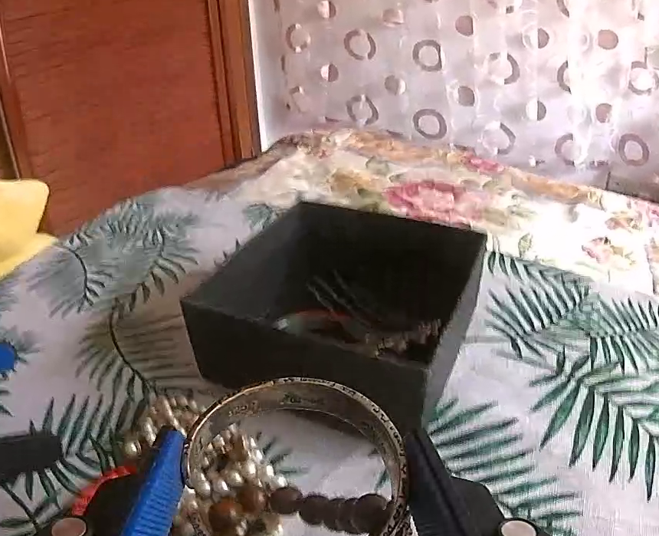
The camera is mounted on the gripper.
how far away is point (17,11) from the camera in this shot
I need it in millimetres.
692 millimetres from the camera.
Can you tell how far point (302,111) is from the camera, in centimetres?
Its depth is about 230.1 centimetres.
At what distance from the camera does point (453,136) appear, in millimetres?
2041 millimetres, roughly.
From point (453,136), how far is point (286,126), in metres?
Just about 0.852 metres.
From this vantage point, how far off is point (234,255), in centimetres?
Looks like 25.9 centimetres.
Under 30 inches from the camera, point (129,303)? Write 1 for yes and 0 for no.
1
